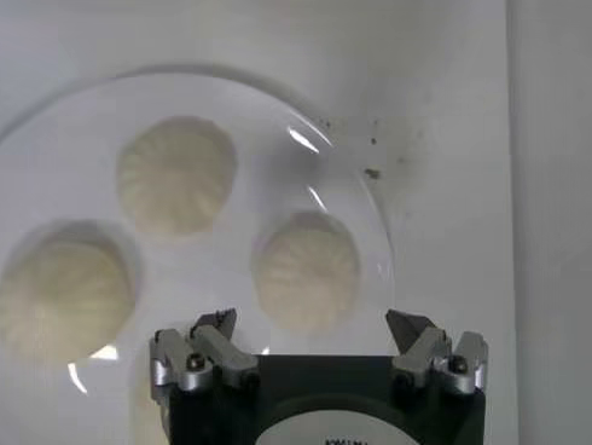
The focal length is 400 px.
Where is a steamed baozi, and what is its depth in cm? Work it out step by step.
Position in the image: (306, 271)
Edge pixels: (268, 315), (349, 234)
Span in pixels = sqrt((349 - 268)^2 + (315 - 234)^2) = 115 px
Real span: about 9.3 cm
Distance from the camera = focal length * real span / span in pixels = 400 * 9.3 / 115 = 32.3 cm
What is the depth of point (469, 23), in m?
0.39
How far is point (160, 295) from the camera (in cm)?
29.2
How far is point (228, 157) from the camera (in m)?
0.31
